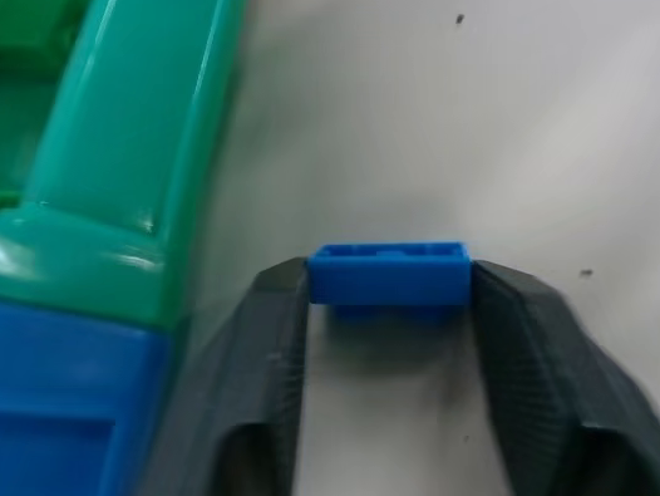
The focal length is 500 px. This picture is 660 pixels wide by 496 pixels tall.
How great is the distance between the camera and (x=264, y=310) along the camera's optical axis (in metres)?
0.079

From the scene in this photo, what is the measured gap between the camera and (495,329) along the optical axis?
88mm

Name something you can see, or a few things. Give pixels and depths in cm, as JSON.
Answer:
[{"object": "small blue studded plastic brick", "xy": [389, 274], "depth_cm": 10.0}]

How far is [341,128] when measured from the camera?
0.128 meters

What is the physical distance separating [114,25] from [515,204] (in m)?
0.090

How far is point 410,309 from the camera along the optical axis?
0.101m

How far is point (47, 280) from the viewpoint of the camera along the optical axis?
81 mm

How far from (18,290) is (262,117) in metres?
0.077

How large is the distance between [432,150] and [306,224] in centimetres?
3.5

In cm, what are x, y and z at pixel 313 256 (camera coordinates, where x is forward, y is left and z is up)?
(10.3, 0.3, -0.2)

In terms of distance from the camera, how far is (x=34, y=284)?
0.264 feet

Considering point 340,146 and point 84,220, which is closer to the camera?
point 84,220

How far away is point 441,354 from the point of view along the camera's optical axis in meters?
0.097

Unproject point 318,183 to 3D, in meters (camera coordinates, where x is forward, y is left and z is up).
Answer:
(0.122, 0.003, 0.016)

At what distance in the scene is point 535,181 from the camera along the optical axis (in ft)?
0.349

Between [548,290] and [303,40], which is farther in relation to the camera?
[303,40]

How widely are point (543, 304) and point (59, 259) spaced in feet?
0.257

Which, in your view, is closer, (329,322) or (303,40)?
(329,322)
